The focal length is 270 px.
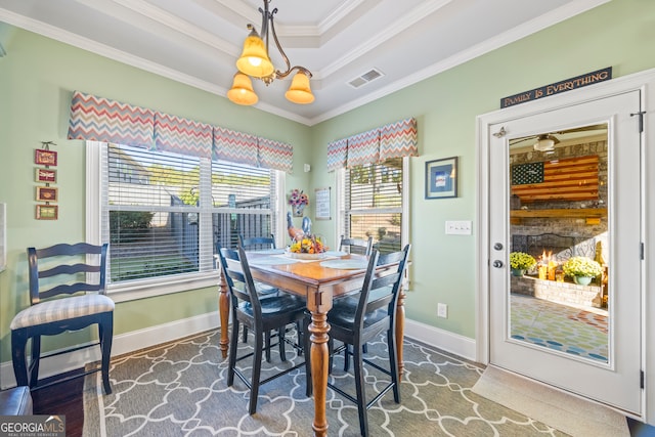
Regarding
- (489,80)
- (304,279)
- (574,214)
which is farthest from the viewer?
(489,80)

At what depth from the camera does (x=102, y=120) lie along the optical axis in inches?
89.0

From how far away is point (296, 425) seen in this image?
63.5 inches

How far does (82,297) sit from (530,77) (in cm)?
370

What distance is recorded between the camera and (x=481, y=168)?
7.56 feet

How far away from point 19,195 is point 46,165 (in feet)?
0.91

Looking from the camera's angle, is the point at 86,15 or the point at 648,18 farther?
the point at 86,15

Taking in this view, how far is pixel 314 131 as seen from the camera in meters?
3.95

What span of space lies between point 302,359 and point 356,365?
101cm

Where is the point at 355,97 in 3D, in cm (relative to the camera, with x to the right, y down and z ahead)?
(33, -143, 324)

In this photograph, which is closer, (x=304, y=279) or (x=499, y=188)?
(x=304, y=279)

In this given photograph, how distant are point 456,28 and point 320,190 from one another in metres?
2.28

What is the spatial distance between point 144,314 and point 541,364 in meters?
3.33

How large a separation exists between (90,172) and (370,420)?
2818mm

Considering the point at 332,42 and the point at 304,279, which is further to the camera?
the point at 332,42

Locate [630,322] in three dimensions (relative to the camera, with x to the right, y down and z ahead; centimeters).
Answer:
(189, 65, 170)

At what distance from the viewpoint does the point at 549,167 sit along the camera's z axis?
2.03m

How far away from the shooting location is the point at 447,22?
2027 millimetres

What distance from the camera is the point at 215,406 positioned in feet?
5.77

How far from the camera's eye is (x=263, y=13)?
182 cm

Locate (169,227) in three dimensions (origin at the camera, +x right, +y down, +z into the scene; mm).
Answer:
(-1604, 93, 2770)

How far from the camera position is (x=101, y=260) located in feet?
7.18

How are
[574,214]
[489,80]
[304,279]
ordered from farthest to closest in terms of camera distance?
[489,80] > [574,214] > [304,279]
